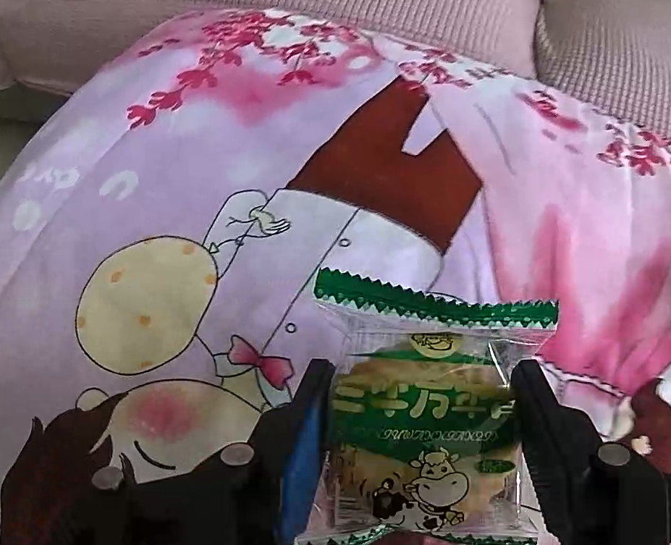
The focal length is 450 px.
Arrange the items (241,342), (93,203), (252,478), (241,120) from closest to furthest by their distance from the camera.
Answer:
(252,478), (241,342), (93,203), (241,120)

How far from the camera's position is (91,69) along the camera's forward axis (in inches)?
17.67

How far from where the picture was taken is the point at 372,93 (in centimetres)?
24.7

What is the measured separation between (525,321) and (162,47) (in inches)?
11.70

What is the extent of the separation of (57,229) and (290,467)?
0.184 metres

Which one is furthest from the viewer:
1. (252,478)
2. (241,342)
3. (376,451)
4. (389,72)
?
(389,72)

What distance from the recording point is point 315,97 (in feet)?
0.797

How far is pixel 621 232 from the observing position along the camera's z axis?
8.06 inches

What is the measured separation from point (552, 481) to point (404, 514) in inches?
1.46

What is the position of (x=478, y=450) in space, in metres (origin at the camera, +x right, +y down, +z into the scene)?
(0.033, 0.043, 0.097)

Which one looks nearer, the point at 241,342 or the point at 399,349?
the point at 399,349

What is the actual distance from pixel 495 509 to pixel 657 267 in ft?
0.585

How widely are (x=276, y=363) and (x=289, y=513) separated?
90 millimetres

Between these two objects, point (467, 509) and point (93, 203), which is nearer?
point (467, 509)

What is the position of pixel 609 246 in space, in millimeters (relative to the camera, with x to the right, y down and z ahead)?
(141, -13, 200)

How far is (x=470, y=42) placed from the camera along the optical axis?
332 mm

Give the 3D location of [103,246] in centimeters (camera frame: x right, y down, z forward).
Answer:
(-10.9, -1.1, 18.8)

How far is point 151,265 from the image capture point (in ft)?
0.598

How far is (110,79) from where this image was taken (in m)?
0.255

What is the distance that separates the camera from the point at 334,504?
10.2cm

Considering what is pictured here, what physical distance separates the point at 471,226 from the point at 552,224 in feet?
0.150

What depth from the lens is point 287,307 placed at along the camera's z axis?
174mm

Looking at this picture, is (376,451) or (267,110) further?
(267,110)
